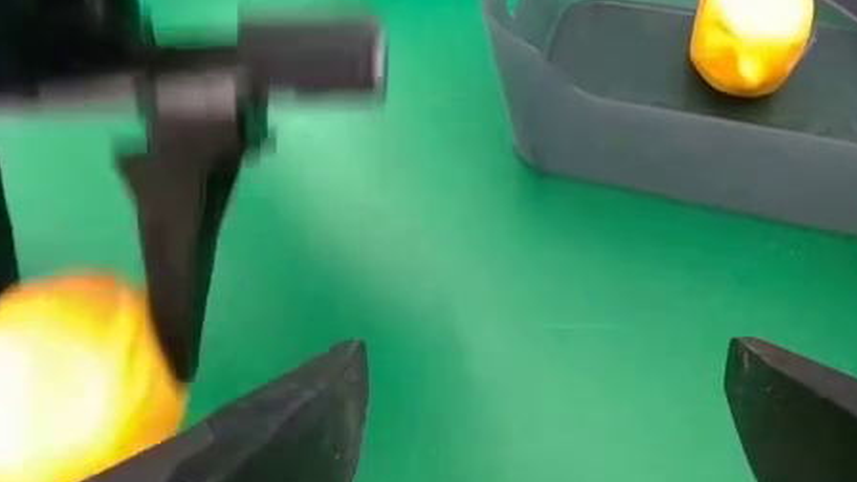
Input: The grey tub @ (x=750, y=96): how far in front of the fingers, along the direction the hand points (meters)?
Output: 0.215 meters
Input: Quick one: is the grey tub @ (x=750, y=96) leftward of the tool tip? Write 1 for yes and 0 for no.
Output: 0
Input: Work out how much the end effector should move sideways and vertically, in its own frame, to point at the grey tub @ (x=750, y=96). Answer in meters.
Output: 0.118 meters right, 0.028 meters up
